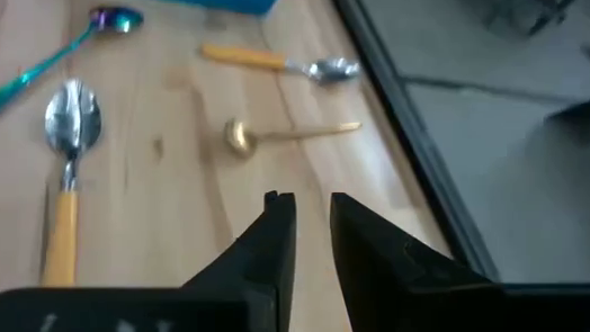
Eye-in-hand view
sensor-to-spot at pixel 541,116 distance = 2.43 meters
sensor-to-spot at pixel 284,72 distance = 0.44 meters
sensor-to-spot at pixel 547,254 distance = 1.76 meters
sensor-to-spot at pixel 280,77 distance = 0.43 meters
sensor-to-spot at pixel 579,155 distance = 2.35 meters
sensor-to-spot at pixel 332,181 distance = 0.38 meters
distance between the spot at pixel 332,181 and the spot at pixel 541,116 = 2.62 meters
